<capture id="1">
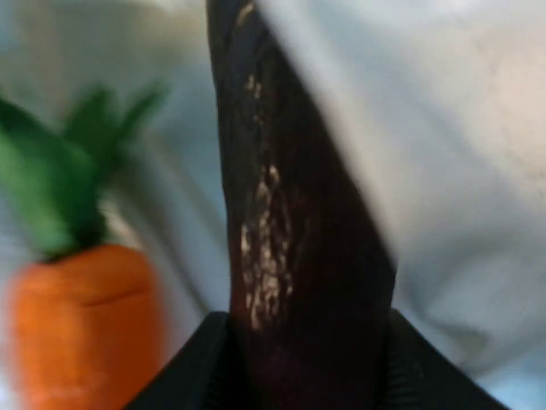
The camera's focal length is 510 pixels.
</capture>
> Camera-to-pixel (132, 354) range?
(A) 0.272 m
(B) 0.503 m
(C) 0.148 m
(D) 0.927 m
C
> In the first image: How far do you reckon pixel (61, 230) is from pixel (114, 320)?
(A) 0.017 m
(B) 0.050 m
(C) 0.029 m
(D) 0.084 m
C
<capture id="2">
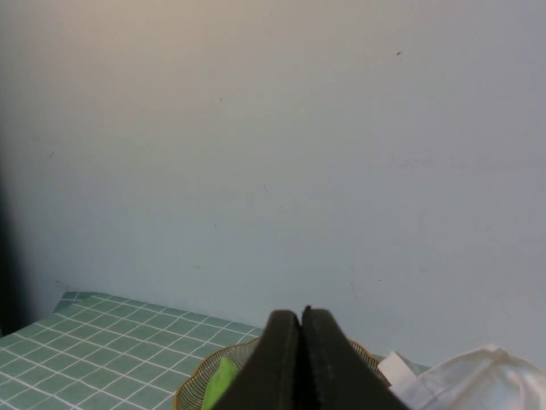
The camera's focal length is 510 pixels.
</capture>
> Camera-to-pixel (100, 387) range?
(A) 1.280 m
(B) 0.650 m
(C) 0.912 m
B
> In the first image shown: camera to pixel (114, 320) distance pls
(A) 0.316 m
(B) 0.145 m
B
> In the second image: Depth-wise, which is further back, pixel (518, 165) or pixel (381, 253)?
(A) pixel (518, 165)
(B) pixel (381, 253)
B
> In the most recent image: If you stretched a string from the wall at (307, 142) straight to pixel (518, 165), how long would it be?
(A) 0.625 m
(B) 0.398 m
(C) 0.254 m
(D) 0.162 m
C
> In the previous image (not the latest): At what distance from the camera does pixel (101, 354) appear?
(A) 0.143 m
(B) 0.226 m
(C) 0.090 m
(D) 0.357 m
A
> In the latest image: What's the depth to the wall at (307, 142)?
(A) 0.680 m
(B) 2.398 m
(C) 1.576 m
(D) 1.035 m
A
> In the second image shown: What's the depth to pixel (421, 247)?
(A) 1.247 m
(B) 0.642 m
B
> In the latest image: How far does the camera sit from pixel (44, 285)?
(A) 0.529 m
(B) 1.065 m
B
